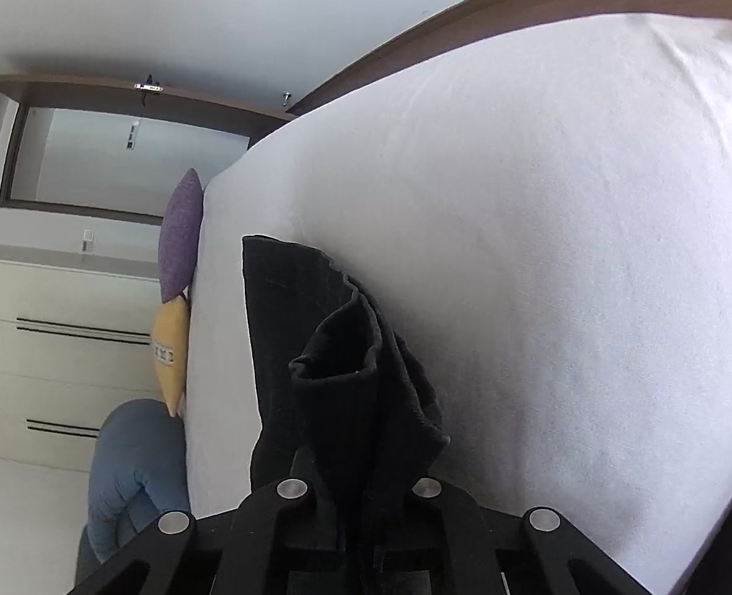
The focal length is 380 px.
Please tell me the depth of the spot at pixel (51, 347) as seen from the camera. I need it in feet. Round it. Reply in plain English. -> The spot at pixel (51, 347) has a depth from the camera of 6 feet.
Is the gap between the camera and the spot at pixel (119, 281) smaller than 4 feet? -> No.
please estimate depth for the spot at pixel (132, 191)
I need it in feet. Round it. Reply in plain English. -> The scene depth at the spot at pixel (132, 191) is 8 feet.
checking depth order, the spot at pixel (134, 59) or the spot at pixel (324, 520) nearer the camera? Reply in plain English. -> Comparing the spot at pixel (134, 59) with the spot at pixel (324, 520), the nearer to the camera is the spot at pixel (324, 520).
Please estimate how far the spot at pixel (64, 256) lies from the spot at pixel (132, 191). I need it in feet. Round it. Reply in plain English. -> Measured in 3D, the distance from the spot at pixel (64, 256) to the spot at pixel (132, 191) is 3 feet.
